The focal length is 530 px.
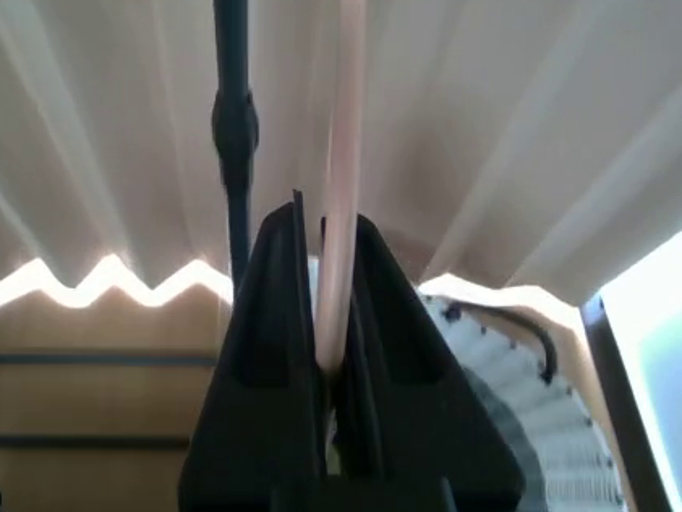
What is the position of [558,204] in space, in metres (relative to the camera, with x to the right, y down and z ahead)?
(0.403, -0.096, 1.033)

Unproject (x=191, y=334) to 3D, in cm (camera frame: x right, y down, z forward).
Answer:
(-32.4, 17.3, 112.8)

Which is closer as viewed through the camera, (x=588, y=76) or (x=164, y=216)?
(x=588, y=76)

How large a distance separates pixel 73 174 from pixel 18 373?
53.2cm

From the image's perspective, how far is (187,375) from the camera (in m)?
1.088

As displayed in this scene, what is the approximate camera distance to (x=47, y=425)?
0.995m

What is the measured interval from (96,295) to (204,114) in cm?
62.3

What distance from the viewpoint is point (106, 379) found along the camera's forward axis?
105.3cm

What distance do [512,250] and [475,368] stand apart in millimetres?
430

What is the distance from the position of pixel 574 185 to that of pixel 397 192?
0.316 metres

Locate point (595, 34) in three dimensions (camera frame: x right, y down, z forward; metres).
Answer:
(0.305, -0.267, 0.665)

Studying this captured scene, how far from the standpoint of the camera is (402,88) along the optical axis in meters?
0.701

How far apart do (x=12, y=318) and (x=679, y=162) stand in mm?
1314

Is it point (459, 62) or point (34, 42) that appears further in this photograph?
point (459, 62)

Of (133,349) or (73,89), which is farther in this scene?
(133,349)

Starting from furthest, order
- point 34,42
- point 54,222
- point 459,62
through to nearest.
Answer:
1. point 54,222
2. point 459,62
3. point 34,42

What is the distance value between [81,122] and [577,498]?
80.2 centimetres

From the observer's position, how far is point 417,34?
626mm

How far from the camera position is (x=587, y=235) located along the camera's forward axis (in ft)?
3.563

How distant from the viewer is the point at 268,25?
57.2 centimetres

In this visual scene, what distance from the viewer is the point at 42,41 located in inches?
21.22

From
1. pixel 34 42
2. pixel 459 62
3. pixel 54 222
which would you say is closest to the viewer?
pixel 34 42

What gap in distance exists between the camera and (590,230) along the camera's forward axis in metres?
1.066
